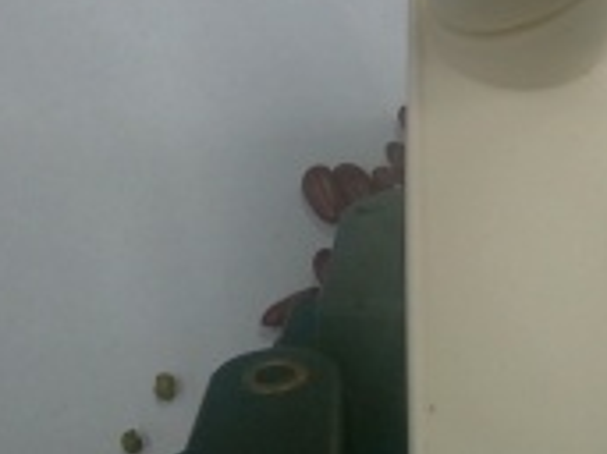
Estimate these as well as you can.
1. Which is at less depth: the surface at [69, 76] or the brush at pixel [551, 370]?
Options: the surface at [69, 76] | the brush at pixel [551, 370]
the brush at pixel [551, 370]
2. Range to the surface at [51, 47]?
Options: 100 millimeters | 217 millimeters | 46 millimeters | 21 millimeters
217 millimeters
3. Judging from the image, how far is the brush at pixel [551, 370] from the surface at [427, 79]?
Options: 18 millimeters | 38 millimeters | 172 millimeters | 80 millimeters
38 millimeters
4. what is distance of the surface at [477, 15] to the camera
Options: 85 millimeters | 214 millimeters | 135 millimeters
85 millimeters
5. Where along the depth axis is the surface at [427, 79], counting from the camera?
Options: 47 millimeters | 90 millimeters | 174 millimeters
90 millimeters
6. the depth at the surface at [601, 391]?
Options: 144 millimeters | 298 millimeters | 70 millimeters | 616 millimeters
70 millimeters
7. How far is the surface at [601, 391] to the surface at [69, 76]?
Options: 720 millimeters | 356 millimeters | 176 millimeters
176 millimeters
